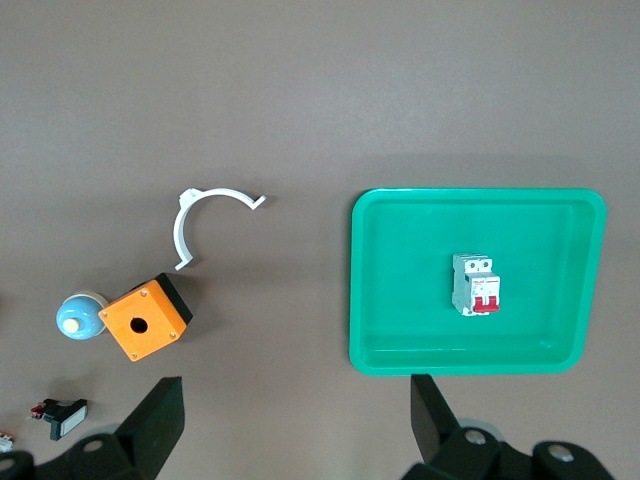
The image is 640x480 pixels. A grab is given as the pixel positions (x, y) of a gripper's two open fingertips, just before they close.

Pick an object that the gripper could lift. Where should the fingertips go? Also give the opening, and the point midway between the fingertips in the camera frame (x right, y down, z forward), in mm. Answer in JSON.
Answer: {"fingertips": [[447, 288], [505, 286]], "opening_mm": 78, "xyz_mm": [199, 59, 499]}

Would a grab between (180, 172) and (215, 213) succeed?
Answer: Yes

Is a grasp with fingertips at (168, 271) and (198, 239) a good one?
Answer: No

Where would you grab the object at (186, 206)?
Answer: [[180, 185], [202, 209]]

